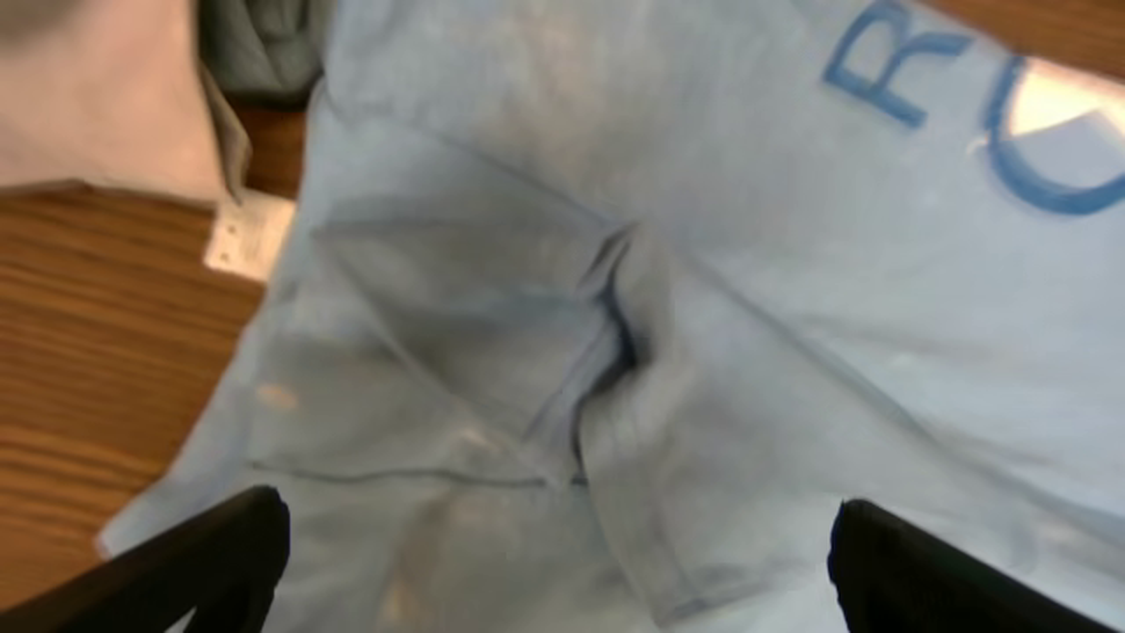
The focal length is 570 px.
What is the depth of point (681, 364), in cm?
17.8
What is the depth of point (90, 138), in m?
0.122
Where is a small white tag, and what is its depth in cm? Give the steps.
Position in the image: (252, 220)
Opposite edges: (237, 274), (261, 191)
Size in the image = √((261 - 237)² + (274 - 191)²) = 86 px
Actual size ≈ 2.7 cm
Distance = focal length · actual size / size in the image = 570 · 2.7 / 86 = 17.9 cm
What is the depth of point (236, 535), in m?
0.081
